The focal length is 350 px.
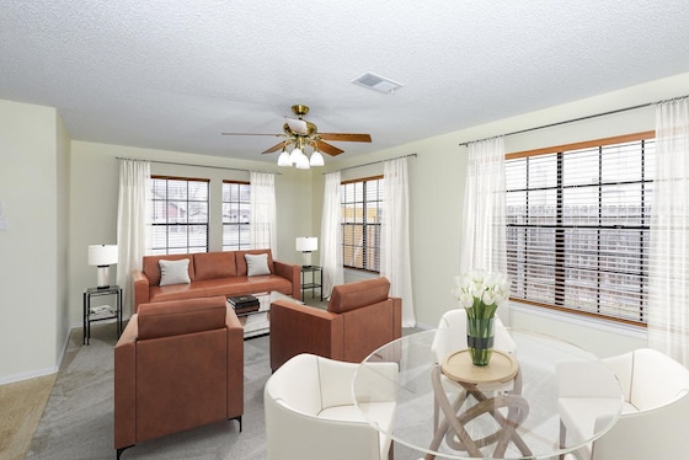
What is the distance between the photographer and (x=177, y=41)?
7.38ft

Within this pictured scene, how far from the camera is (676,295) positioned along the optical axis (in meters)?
2.48

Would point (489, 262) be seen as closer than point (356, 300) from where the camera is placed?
No

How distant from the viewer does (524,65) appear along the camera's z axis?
246 cm

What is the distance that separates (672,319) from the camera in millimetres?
2494

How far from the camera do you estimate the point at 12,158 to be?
346 cm

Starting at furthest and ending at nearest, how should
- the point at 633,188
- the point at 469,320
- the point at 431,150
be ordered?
the point at 431,150, the point at 633,188, the point at 469,320

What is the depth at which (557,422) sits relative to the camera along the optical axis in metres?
1.68

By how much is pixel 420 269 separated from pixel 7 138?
185 inches

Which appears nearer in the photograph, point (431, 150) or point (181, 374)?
point (181, 374)

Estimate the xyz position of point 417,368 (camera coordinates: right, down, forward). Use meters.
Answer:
(0.49, 0.91, 2.24)

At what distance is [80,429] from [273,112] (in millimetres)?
3082

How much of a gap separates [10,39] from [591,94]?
14.3ft

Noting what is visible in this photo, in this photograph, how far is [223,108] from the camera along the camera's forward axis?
3.57 m

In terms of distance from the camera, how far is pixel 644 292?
2.79m

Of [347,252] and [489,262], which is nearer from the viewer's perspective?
[489,262]

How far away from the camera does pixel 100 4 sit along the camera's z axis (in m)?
1.90

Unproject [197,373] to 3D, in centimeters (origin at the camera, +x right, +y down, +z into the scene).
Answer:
(-98, 96, 238)

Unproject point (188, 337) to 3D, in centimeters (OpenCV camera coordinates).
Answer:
(-103, 72, 235)

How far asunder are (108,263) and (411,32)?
4429mm

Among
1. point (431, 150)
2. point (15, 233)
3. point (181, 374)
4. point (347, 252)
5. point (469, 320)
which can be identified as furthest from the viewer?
point (347, 252)

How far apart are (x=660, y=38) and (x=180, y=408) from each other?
3860 millimetres

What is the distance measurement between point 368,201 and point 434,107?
2.76 meters
